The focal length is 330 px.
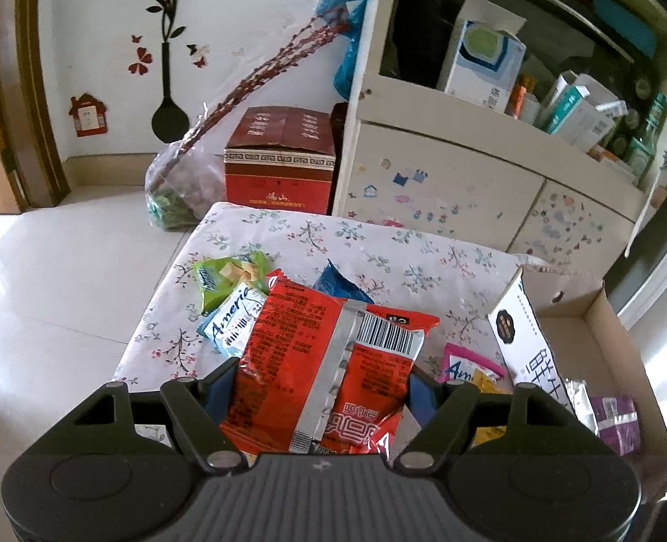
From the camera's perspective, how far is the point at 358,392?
0.384 feet

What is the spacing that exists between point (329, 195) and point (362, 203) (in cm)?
20.9

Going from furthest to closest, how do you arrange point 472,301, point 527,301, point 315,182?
point 315,182, point 472,301, point 527,301

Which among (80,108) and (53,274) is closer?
(53,274)

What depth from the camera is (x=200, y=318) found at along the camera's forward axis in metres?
0.295

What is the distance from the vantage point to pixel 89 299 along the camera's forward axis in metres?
0.591

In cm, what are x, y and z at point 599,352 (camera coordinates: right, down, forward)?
(36.4, 10.4, 32.5)

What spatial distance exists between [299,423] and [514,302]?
10.92 inches

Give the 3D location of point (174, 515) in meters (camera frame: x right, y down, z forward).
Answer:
(-0.027, 0.041, 0.039)

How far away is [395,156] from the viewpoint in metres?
0.370

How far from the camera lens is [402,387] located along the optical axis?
0.119 metres

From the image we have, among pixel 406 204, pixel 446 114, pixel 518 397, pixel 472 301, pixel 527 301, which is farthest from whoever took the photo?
pixel 406 204

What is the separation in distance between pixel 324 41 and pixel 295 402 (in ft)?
2.468

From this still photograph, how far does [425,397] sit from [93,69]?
1108 millimetres

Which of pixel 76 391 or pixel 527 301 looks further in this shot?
pixel 76 391

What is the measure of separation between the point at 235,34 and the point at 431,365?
81.7 cm

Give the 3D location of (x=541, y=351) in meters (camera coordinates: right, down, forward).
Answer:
(0.193, 0.071, 0.252)

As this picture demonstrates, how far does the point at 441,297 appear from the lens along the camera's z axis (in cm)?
36.1

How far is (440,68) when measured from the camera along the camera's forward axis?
1.094 feet

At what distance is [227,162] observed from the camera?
55.6cm

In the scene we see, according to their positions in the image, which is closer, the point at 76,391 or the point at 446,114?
the point at 446,114

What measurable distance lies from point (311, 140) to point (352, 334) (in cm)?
53.6

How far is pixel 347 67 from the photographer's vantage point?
63.0 centimetres
